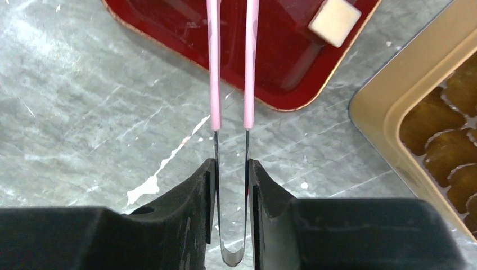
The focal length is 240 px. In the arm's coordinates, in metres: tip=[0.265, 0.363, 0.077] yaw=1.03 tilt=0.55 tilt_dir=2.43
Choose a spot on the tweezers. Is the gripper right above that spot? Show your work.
Tweezers: at (232, 258)
Where the gripper would land: (229, 131)
Error right in the picture: about 0.001 m
Error up in the picture: about -0.147 m
Picture right, in the arm's axes = (cos(yaw), sin(yaw)) = (cos(1.03), sin(1.03)) = (0.515, 0.857)
Picture up, in the arm's axes = (-sin(yaw), cos(yaw)) = (-0.857, 0.515)
Move = error right * picture right + error up * picture up = 0.001 * (0.515, 0.857) + (-0.147) * (-0.857, 0.515) = (0.126, -0.075) m
Target = tip + move = (0.265, 0.363) + (0.126, -0.075) = (0.391, 0.288) m
Distance to move = sqrt(0.126^2 + (-0.075)^2) = 0.147 m
Lined up (within 0.02 m)? 0.147 >= 0.02, so no
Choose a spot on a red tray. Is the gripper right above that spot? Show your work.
Red tray: at (298, 61)
Where the gripper would land: (229, 131)
Error right in the picture: about 0.057 m
Error up in the picture: about 0.058 m
Picture right, in the arm's axes = (cos(yaw), sin(yaw)) = (cos(1.03), sin(1.03)) = (0.515, 0.857)
Picture up, in the arm's axes = (-sin(yaw), cos(yaw)) = (-0.857, 0.515)
Move = error right * picture right + error up * picture up = 0.057 * (0.515, 0.857) + 0.058 * (-0.857, 0.515) = (-0.020, 0.079) m
Target = tip + move = (0.265, 0.363) + (-0.020, 0.079) = (0.245, 0.442) m
Distance to move = sqrt((-0.020)^2 + 0.079^2) = 0.081 m
Lined up (within 0.02 m)? 0.081 >= 0.02, so no
